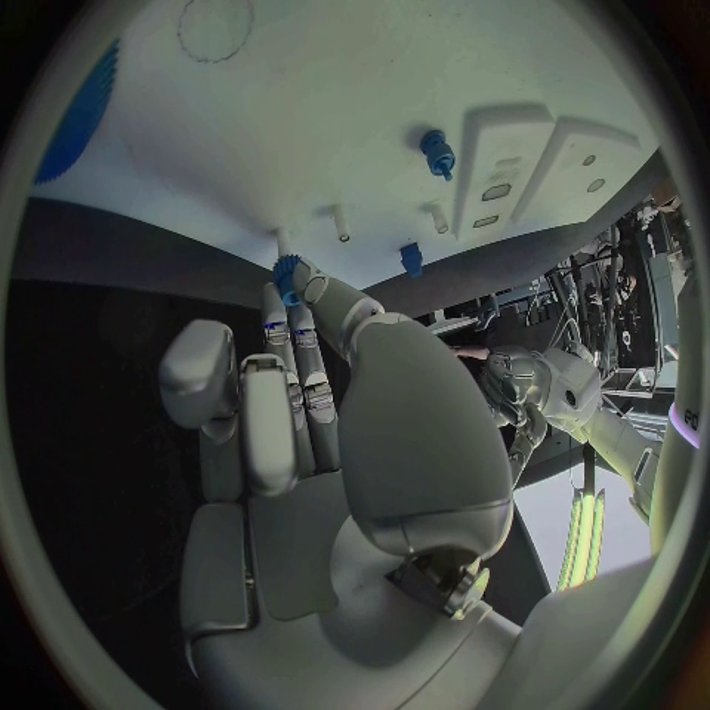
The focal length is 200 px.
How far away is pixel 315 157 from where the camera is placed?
77 millimetres

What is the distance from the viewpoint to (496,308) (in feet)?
3.54

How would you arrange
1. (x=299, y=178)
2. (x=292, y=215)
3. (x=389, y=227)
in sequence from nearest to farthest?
(x=299, y=178) → (x=292, y=215) → (x=389, y=227)

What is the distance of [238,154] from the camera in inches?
2.45

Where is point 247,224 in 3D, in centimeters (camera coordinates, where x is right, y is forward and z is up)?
(-6.3, 10.3, 6.5)

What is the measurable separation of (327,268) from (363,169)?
104mm

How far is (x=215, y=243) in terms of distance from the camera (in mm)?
105

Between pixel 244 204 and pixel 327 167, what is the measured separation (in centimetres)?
4.8

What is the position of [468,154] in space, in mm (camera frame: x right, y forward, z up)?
(67, 79, 91)

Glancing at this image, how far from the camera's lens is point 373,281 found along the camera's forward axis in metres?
0.25

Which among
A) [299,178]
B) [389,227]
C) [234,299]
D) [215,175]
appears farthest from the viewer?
[234,299]

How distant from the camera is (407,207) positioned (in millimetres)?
128

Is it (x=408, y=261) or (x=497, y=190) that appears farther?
(x=408, y=261)

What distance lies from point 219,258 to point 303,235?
70 mm

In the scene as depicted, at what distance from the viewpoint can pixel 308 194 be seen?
99 millimetres

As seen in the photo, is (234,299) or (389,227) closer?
(389,227)

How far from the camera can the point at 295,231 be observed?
12.5cm

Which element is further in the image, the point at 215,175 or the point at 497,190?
the point at 497,190

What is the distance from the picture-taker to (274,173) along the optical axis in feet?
0.26

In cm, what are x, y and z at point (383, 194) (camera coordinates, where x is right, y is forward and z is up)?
(2.2, 11.1, 8.2)

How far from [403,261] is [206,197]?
0.539 feet

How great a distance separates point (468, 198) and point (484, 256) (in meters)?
0.17

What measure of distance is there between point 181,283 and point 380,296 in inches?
10.79
